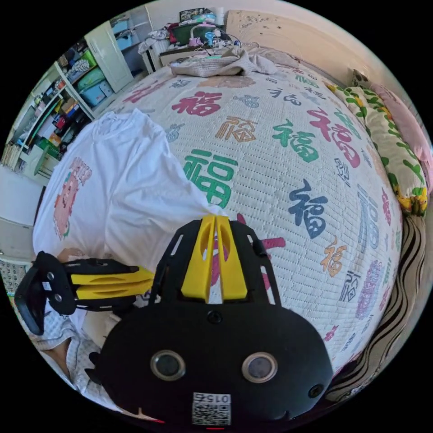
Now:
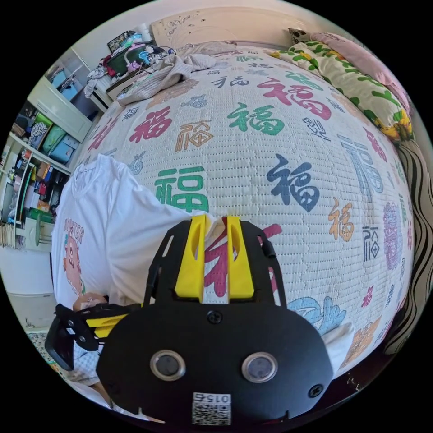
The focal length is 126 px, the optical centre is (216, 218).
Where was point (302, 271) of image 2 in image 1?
[288, 287]
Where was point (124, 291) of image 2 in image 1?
[113, 247]
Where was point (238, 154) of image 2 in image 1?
[272, 164]
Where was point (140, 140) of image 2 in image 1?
[183, 112]
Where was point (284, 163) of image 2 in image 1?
[307, 189]
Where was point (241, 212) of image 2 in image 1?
[257, 216]
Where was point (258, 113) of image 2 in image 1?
[300, 136]
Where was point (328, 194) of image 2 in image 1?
[331, 231]
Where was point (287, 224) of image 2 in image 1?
[291, 242]
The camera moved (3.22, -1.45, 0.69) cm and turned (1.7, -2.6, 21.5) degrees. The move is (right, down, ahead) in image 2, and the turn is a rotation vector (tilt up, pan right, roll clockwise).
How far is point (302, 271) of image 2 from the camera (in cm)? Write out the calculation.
In image 1: (288, 287)
Lens distortion: too large to triangulate
Depth ≈ 16.4 cm
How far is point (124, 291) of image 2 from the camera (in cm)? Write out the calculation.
In image 1: (113, 247)
Lens distortion: too large to triangulate
Depth ≈ 19.6 cm
